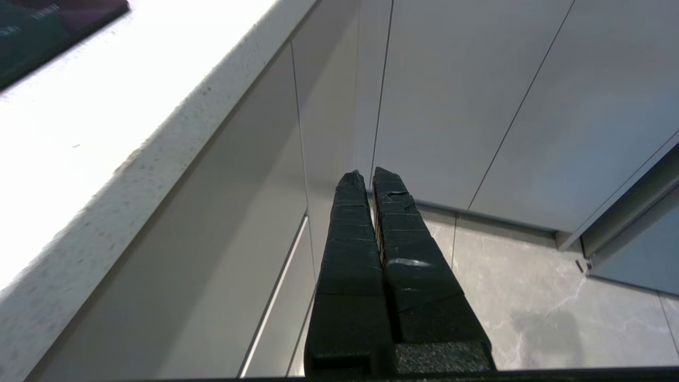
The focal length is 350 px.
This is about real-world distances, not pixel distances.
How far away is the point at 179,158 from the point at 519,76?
0.751 m

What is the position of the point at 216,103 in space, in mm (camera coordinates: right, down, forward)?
(-81, -61, 232)

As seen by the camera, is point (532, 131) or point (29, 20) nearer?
point (29, 20)

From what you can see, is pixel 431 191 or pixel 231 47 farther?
pixel 431 191

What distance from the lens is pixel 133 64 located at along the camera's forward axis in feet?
0.717

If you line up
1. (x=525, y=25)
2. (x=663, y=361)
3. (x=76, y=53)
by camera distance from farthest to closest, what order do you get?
(x=663, y=361) > (x=525, y=25) > (x=76, y=53)

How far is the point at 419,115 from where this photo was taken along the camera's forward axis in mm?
870

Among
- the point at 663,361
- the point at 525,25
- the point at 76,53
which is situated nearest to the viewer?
the point at 76,53

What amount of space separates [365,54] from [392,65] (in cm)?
6.5

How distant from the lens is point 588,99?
2.388 ft

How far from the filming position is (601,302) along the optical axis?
99.8cm

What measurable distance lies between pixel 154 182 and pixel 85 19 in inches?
6.03

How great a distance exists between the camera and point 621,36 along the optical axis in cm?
62.9

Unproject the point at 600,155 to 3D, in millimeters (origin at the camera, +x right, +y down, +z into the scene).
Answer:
(635, -95, 817)

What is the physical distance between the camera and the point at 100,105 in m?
0.192

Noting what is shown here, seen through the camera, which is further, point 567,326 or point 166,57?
point 567,326

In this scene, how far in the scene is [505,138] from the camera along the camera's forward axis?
0.854 meters

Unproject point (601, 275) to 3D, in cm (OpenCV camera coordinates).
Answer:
(79.1, 24.2, 101.5)

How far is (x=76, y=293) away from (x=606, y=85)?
90.4 cm

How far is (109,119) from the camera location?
0.605 feet

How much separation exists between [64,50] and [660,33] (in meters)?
0.872

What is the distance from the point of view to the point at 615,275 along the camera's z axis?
994 millimetres

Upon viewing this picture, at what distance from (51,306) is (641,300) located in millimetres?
1361
